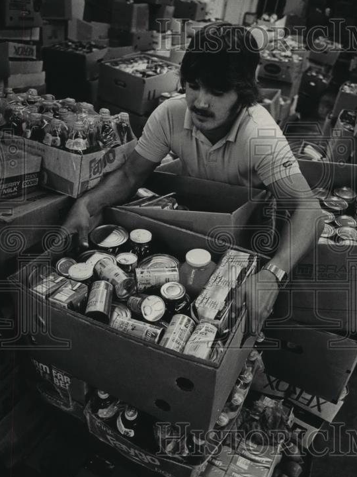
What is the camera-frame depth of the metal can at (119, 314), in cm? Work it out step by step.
Edge pixels: (112, 304), (112, 324)
Real size parallel to the image plane ~ 6.0 cm
Size in the image = 324 - 304 = 20 px
Focal length ~ 430 px
Distance = focal length * real size / size in the image = 430 * 6.0 / 20 = 129.0 cm
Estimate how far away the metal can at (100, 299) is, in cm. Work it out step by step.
Edge pixels: (103, 280), (96, 320)
Real size parallel to the image plane ~ 12.0 cm
Size in the image = sqrt((103 - 96)**2 + (320 - 280)**2) = 41 px
Distance = focal length * real size / size in the image = 430 * 12.0 / 41 = 125.9 cm
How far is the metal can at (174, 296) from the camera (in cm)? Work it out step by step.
Edge pixels: (166, 282), (180, 311)
Real size parallel to the image plane ~ 10.0 cm
Size in the image = sqrt((180 - 166)**2 + (311 - 282)**2) = 32 px
Distance = focal length * real size / size in the image = 430 * 10.0 / 32 = 134.4 cm
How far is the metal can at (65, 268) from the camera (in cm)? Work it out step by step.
Edge pixels: (69, 257), (60, 275)
Real size parallel to the image plane ~ 6.6 cm
Size in the image = sqrt((69 - 60)**2 + (275 - 257)**2) = 20 px
Distance = focal length * real size / size in the image = 430 * 6.6 / 20 = 141.9 cm
